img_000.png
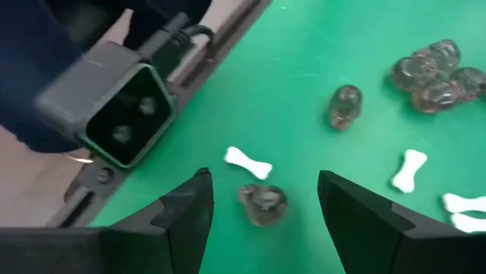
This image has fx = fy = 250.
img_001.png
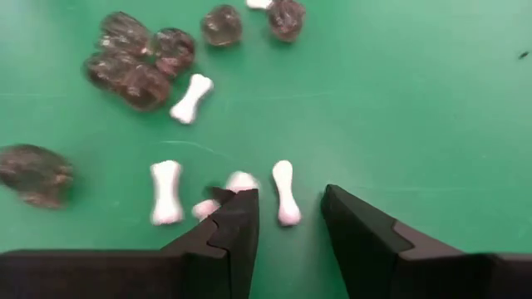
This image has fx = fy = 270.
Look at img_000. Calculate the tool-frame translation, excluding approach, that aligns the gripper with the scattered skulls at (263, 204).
Left: 0.002 metres, down: 0.020 metres.
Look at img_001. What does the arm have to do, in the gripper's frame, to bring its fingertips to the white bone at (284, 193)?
Left: 0.004 metres, up: 0.003 metres, back: 0.002 metres.
